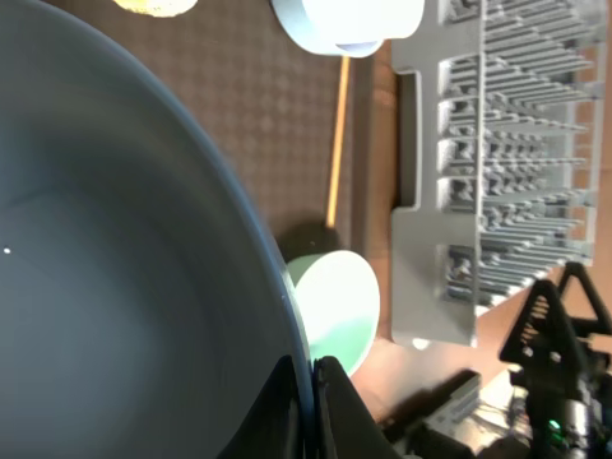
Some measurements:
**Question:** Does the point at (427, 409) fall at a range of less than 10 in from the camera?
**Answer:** No

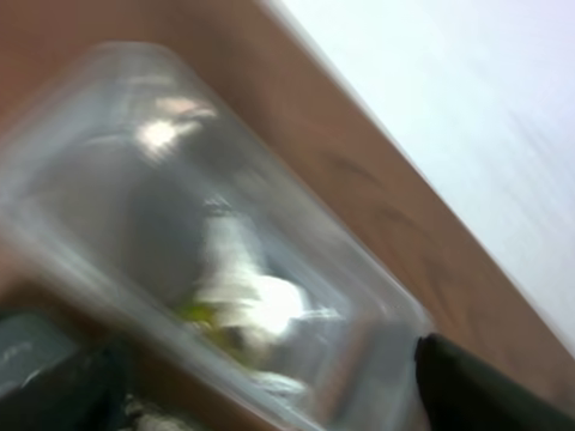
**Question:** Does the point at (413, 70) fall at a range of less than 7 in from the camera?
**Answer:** No

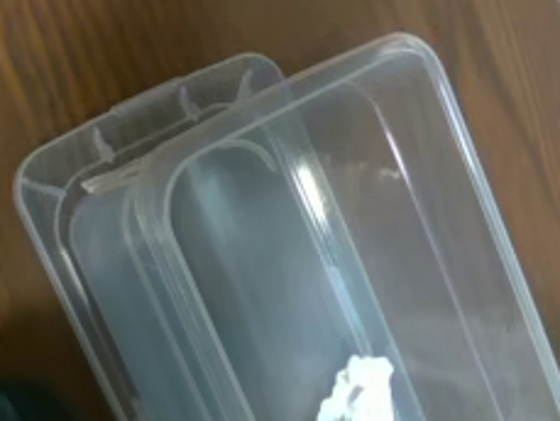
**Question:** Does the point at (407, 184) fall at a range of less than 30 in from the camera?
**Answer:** Yes

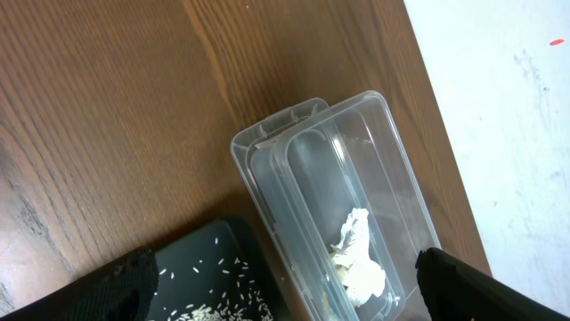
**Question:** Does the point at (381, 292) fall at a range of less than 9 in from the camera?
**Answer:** No

